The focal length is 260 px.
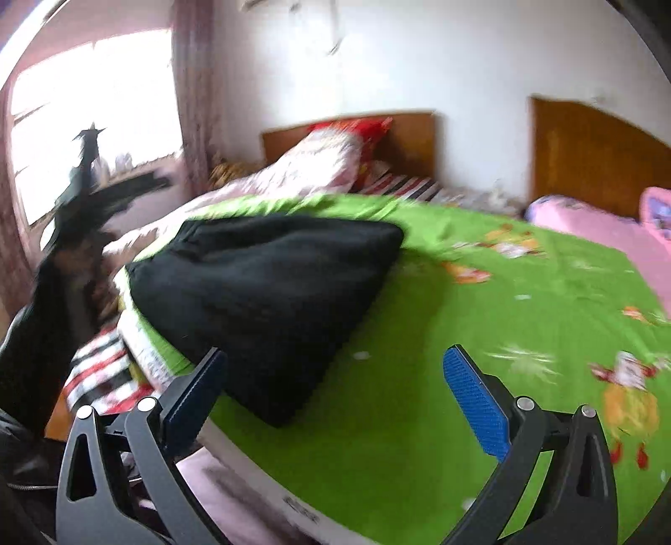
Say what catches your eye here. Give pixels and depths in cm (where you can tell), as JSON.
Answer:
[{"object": "pants", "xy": [269, 294], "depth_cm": 19.1}, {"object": "black sleeve", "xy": [38, 327]}]

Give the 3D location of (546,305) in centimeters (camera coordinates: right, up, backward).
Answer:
(23.6, -3.1, -21.8)

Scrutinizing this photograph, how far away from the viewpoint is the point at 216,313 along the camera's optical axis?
171 mm

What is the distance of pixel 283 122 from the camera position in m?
1.849

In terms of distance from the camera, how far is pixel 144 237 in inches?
29.61

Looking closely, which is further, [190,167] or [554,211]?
[190,167]

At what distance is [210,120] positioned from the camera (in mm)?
1913

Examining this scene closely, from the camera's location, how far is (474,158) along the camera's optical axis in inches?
51.41

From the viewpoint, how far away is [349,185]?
4.073 feet

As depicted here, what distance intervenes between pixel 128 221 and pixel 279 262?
216.0 cm

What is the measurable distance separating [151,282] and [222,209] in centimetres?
47.1

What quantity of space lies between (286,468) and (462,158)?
1.696 metres

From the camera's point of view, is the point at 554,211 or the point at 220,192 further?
the point at 220,192

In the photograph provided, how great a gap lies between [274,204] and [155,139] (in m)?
2.136

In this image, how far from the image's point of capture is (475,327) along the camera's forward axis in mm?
213

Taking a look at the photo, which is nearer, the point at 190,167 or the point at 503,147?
the point at 503,147

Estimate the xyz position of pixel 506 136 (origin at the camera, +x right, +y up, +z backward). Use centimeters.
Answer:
(100.4, 83.7, -111.5)

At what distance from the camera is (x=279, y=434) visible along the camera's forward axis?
148 millimetres
